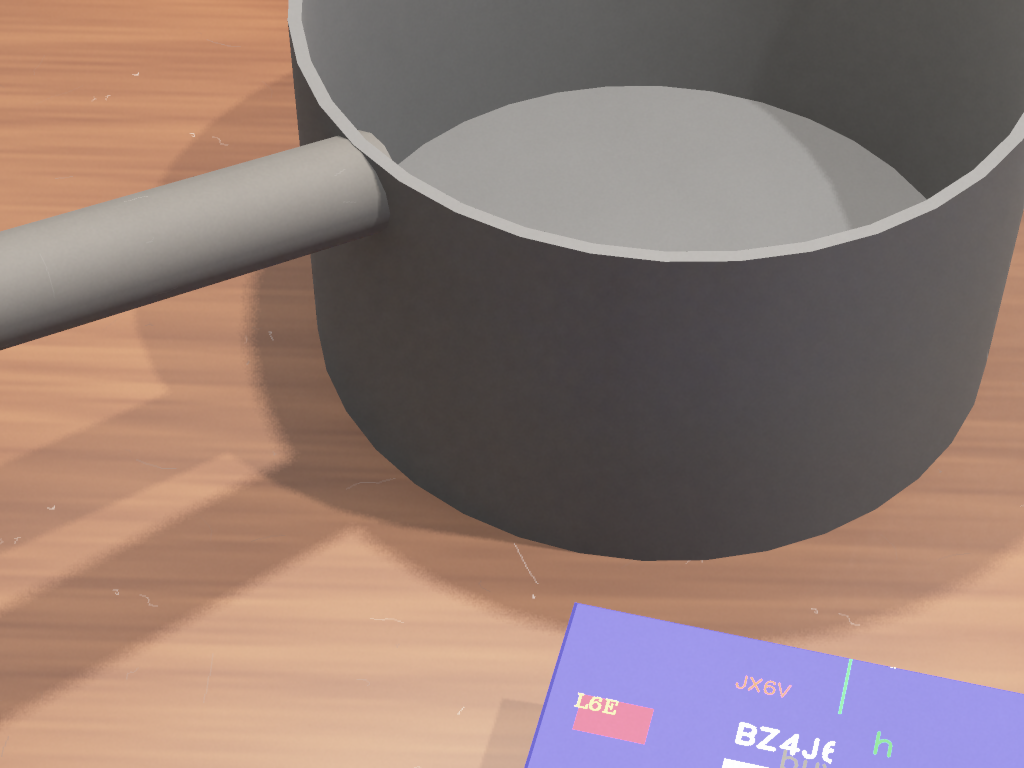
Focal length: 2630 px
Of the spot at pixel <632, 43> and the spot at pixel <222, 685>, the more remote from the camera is the spot at pixel <632, 43>.
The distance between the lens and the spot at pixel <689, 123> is 689 millimetres.
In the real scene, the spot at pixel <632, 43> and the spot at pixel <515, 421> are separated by 160 millimetres, point to point.
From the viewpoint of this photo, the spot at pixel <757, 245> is 657 millimetres away.
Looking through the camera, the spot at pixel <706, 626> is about 578 millimetres away.
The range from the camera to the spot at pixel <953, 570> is 590 millimetres.
